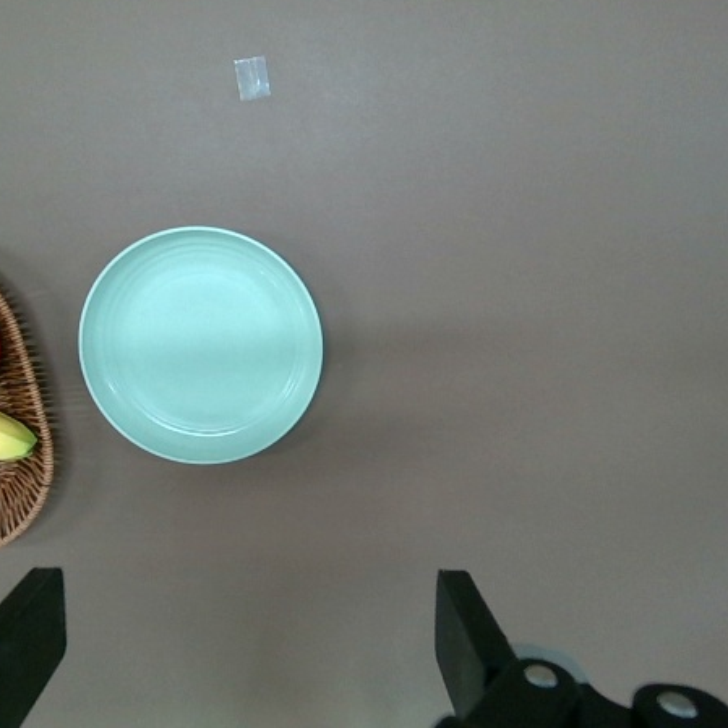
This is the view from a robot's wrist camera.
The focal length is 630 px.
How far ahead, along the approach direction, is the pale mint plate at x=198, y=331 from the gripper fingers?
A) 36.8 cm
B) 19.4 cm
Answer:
A
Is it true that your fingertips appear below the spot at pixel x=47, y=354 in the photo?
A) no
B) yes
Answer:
B
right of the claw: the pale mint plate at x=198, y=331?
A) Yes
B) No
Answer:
B
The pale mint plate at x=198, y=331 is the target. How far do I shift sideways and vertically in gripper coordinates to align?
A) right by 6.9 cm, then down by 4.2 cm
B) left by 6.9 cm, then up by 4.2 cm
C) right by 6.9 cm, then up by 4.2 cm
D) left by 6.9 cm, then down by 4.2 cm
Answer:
B
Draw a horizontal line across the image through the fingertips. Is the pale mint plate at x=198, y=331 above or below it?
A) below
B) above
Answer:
B
